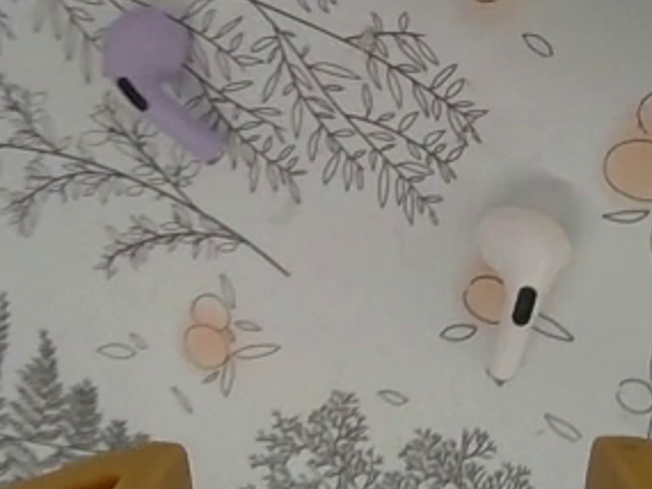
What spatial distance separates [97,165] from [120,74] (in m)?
0.029

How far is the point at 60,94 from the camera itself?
19.2 cm

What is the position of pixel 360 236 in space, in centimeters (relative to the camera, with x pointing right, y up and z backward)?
(0.7, 0.2, -17.5)

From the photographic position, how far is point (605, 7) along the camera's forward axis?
149 mm

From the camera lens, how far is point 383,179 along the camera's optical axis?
17.1 centimetres

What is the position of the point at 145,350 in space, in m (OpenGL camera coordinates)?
(-0.039, -0.022, -0.199)

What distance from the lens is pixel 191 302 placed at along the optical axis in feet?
0.631

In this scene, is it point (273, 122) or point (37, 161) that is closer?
point (273, 122)

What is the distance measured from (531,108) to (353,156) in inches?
1.39

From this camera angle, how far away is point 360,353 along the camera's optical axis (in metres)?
0.181

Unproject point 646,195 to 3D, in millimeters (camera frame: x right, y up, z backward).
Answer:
(56, 9, -155)

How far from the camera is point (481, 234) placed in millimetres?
161

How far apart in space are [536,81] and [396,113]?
27mm

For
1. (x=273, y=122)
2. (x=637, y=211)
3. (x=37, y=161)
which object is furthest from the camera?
(x=37, y=161)

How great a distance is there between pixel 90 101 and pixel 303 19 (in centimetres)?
5.1

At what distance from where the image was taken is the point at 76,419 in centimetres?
21.0

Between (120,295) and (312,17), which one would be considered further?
(120,295)

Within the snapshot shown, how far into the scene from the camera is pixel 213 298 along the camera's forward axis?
190 mm

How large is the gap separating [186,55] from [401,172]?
49 millimetres

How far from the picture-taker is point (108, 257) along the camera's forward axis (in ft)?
0.647

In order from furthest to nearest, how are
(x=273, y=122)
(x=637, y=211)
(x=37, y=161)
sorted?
(x=37, y=161), (x=273, y=122), (x=637, y=211)

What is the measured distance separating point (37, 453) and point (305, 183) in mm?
95

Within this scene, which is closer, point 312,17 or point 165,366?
point 312,17
